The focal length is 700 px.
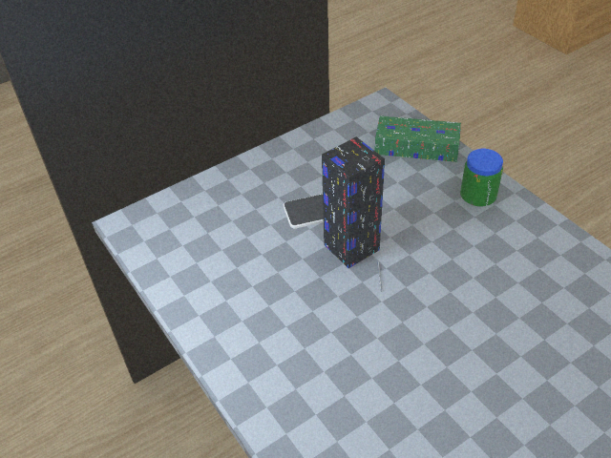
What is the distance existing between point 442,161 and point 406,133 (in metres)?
0.095

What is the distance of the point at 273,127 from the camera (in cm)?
183.7

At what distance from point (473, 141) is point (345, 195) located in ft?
6.200

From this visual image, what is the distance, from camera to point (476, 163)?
1.286 metres

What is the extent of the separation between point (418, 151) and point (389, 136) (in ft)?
0.222

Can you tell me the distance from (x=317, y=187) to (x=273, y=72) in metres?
0.457

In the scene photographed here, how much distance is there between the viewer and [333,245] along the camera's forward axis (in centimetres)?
125.4

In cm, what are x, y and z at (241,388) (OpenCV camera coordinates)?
(-10.0, 24.9, 108.6)

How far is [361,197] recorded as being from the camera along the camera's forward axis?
1.139m

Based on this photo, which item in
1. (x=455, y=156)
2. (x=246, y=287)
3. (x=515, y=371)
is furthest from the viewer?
(x=455, y=156)

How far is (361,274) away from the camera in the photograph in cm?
123.7

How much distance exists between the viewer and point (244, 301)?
120.4cm

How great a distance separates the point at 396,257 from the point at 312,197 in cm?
21.6

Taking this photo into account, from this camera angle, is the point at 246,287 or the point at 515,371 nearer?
the point at 515,371

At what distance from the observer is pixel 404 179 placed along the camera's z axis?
1.403 metres

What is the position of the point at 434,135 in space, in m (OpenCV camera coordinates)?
(0.264, -0.190, 1.424)

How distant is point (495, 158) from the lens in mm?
1294

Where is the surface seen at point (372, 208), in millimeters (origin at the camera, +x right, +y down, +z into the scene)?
(114, -35, 1179)

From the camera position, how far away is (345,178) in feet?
3.616

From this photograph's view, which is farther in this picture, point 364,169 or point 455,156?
point 455,156

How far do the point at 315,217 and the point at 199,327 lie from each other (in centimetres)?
31.6

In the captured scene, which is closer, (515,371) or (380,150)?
(515,371)

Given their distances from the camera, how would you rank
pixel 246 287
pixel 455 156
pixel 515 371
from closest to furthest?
pixel 515 371
pixel 246 287
pixel 455 156
